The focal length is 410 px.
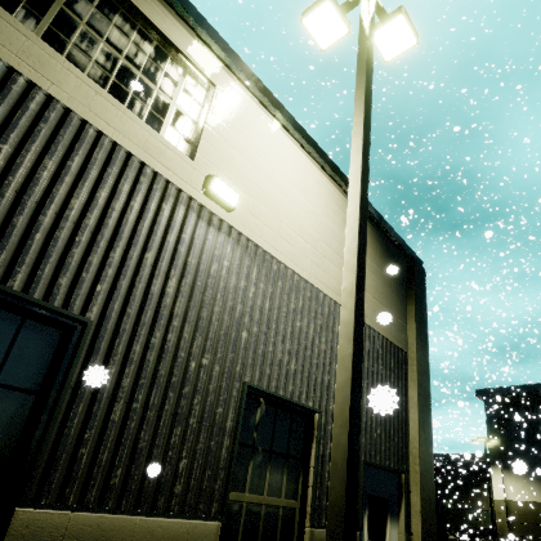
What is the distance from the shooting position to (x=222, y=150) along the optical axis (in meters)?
5.98

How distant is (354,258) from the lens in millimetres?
4278

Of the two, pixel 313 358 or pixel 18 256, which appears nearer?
pixel 18 256

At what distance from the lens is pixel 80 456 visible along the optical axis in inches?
140

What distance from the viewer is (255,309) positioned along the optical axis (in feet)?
18.3

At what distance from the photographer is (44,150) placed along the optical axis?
4149mm

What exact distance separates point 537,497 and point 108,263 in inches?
1762

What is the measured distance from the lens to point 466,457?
599 cm

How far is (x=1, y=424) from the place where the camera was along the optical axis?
11.1ft

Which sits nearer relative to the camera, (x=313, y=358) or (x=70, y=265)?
(x=70, y=265)

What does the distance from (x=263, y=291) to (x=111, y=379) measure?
2.42 metres

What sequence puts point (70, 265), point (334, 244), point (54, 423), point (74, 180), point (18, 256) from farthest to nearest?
1. point (334, 244)
2. point (74, 180)
3. point (70, 265)
4. point (18, 256)
5. point (54, 423)

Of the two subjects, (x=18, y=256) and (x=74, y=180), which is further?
(x=74, y=180)

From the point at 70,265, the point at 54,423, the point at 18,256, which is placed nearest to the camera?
the point at 54,423

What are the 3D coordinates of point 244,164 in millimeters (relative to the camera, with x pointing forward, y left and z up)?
(6256, 348, 1528)

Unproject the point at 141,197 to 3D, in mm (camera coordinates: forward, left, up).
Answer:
(4767, 1381, 772)

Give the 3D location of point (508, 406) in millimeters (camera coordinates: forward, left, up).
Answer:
(39265, -24645, -14084)

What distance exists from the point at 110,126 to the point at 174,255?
1493mm

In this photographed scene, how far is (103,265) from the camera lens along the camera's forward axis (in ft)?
13.8

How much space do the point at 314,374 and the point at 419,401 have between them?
10.7 ft

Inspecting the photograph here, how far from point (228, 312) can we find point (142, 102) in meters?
2.75

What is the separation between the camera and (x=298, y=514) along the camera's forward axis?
5.28 meters

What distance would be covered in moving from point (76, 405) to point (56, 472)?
0.53m
